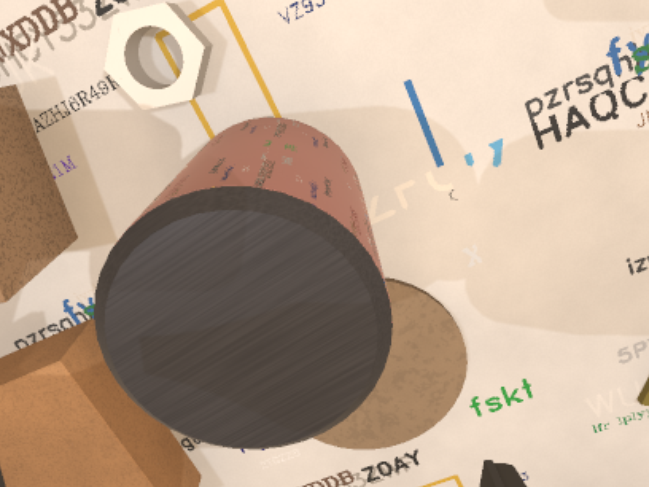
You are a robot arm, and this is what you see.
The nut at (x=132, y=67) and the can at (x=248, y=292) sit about 0.12 m from each other.
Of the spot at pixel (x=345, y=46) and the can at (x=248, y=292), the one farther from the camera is the spot at pixel (x=345, y=46).
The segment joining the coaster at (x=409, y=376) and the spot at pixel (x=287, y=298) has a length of 0.15 m.
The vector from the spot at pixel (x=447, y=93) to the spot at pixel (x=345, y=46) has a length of 0.04 m.
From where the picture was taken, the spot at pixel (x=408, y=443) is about 0.28 m away.
